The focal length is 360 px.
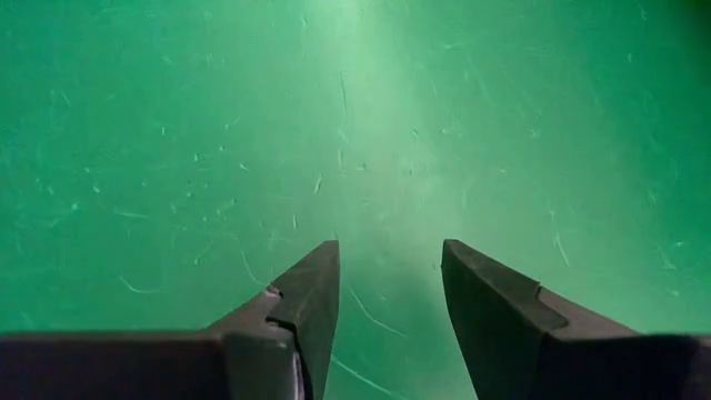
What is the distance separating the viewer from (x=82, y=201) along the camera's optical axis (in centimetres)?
16.4

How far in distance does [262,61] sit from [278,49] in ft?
0.033

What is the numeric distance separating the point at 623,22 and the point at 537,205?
0.106 meters

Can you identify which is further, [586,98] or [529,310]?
[586,98]

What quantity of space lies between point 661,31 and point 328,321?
0.209m

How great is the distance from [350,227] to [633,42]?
6.41 inches

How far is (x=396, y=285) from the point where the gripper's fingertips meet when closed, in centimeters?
4.3

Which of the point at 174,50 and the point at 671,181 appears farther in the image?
the point at 174,50

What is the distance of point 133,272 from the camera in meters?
0.155

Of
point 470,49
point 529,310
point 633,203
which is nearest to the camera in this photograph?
point 529,310

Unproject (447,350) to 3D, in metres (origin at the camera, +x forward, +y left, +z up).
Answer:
(0.141, -0.036, -0.060)

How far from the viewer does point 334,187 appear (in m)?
0.160

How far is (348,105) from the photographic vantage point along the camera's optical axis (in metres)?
0.170

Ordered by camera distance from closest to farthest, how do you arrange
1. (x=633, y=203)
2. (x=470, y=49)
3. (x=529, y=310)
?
1. (x=529, y=310)
2. (x=633, y=203)
3. (x=470, y=49)

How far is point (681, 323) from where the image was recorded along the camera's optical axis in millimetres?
140

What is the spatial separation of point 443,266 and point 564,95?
11.6 centimetres

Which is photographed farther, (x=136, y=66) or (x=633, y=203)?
(x=136, y=66)

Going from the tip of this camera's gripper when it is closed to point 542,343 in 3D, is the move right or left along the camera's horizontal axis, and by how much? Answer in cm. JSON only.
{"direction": "right", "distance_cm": 2.0}

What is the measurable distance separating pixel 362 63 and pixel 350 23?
0.079 feet

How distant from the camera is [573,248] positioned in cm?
14.9

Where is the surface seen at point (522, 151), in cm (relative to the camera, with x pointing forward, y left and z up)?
(16.1, -7.5, 2.1)

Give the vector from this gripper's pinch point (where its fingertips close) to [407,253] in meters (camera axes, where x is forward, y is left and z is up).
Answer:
(0.042, -0.011, -0.005)

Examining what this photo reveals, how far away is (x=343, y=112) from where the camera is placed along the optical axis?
169mm

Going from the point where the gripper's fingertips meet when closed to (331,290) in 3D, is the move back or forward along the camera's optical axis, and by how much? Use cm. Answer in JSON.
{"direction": "back", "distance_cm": 2.1}

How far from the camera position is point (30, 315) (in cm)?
15.2

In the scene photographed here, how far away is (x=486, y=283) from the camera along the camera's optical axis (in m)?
0.076

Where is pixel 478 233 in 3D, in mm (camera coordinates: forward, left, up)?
(152, -52, -15)
